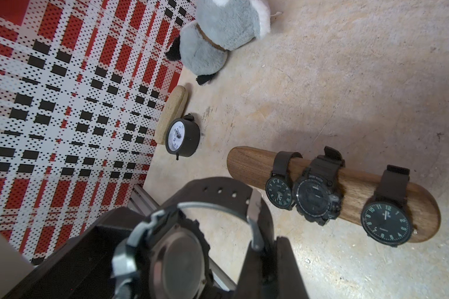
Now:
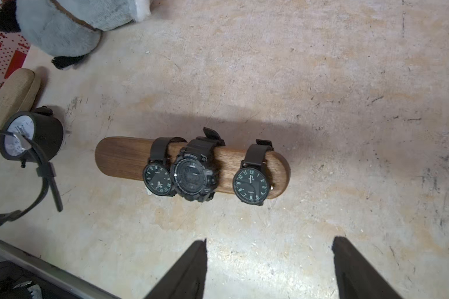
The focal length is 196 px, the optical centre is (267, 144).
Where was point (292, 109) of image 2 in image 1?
[430, 126]
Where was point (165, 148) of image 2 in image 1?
[287, 164]
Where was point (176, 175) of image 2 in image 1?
[298, 193]
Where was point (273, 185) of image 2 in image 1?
[415, 227]
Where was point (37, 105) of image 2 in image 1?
[185, 113]
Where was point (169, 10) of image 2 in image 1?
[284, 24]
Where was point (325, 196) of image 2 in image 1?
out of view
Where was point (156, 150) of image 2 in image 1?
[278, 165]
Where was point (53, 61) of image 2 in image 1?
[196, 79]
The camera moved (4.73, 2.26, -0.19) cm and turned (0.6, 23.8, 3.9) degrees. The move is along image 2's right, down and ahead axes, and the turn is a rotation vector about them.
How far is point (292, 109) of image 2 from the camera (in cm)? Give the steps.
In image 1: (430, 126)
Lens distortion: small
With the camera's turn undone = (430, 126) rotated by (-0.6, -23.8, -3.9) degrees = (322, 125)
Disparity in x = 322 − 292 = 30 px
Pixels from centre = 322 − 267 = 55 px
Depth = (focal length × move right − pixels from centre × move ahead) / disparity = (196 × 4.73 − 55 × (-0.19)) / 30 = (927.08 − (-10.45)) / 30 = 937.53 / 30 = 31.3 cm
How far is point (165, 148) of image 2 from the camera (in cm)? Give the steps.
In image 1: (287, 164)
Lens distortion: small
With the camera's turn undone = (287, 164) rotated by (-0.6, -23.8, -3.9) degrees = (205, 168)
Disparity in x = 205 − 165 = 40 px
Pixels from centre = 205 − 267 = -62 px
Depth = (focal length × move right − pixels from centre × move ahead) / disparity = (196 × 4.73 − (-62) × (-0.19)) / 40 = (927.08 − 11.78) / 40 = 915.3 / 40 = 22.9 cm
